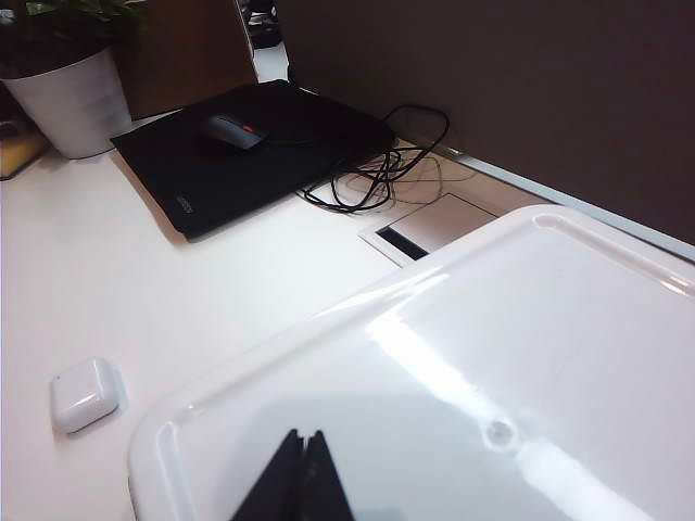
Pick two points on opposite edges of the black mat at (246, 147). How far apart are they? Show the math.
Physical size ≈ 27.7 cm
Endpoints: (149, 192), (340, 105)
Size in the image = sqrt((340 - 149)^2 + (192 - 105)^2) = 210 px
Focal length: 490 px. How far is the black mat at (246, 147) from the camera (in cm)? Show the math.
Distance from the camera = focal length * physical size / size in the image = 490 * 27.7 / 210 = 64.6 cm
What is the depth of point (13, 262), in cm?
55.4
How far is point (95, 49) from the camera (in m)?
0.704
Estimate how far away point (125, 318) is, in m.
0.441
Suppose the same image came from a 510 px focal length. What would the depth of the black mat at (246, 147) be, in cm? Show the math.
Distance from the camera = focal length * physical size / size in the image = 510 * 27.7 / 210 = 67.3 cm
